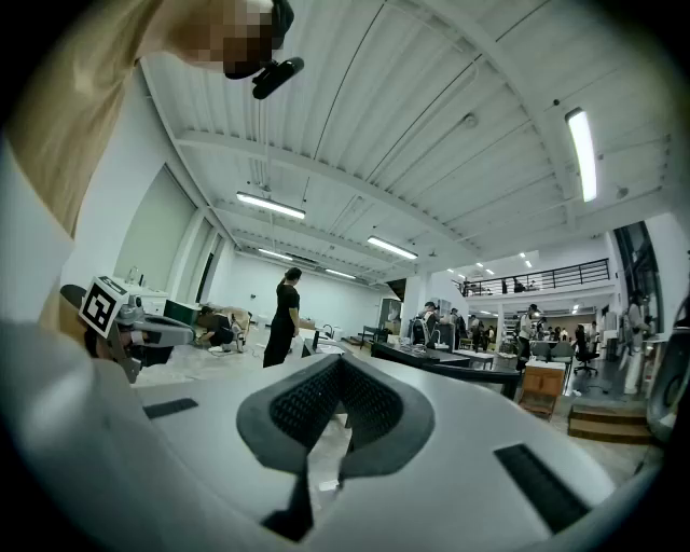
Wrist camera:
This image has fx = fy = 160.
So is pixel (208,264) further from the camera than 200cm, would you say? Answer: Yes
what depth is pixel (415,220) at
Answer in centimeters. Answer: About 252.5cm
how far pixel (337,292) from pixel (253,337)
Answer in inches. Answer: About 120.3in
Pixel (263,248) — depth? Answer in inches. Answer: About 209.6in
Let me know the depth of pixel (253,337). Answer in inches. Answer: About 160.7in
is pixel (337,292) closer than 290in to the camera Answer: Yes
